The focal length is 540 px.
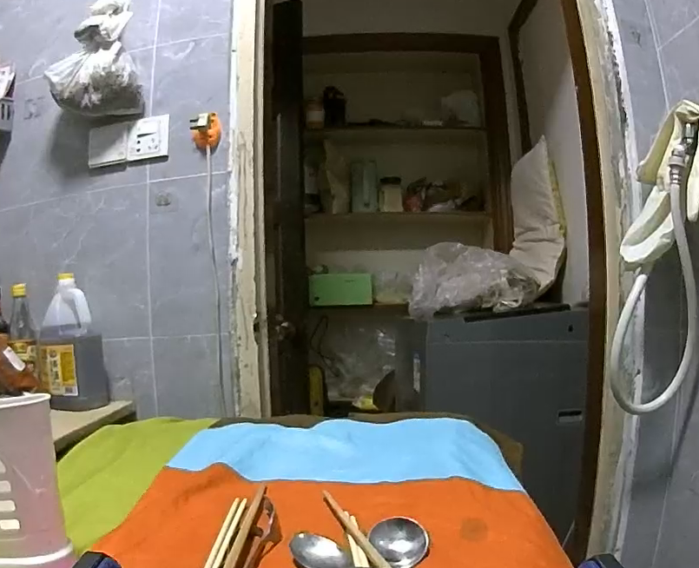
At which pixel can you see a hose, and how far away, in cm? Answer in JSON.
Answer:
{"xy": [682, 243], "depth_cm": 77.2}

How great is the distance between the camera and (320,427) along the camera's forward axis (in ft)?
2.066

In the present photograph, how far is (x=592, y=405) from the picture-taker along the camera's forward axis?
1025mm

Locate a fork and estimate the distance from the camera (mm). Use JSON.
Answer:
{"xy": [265, 531], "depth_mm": 369}

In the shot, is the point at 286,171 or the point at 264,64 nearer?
the point at 264,64

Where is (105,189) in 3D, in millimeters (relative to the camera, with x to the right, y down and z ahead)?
(-470, -203, 965)

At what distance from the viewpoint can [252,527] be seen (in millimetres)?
372

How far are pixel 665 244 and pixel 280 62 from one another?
1.449m

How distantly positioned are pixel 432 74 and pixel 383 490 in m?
2.191

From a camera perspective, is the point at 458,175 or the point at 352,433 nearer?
the point at 352,433

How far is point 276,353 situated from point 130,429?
19.42 inches

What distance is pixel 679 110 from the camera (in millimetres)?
763

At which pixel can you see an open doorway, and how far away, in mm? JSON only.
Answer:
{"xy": [420, 169], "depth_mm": 2277}

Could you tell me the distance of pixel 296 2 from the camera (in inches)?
72.16

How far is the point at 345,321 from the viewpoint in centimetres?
221.4

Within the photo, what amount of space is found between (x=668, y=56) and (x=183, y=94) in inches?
37.83

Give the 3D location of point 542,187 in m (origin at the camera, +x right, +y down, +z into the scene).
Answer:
(0.640, -0.348, 1.710)

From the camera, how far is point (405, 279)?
2235 mm

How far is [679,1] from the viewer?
0.794 metres

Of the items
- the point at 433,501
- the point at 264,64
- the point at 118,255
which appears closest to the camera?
the point at 433,501
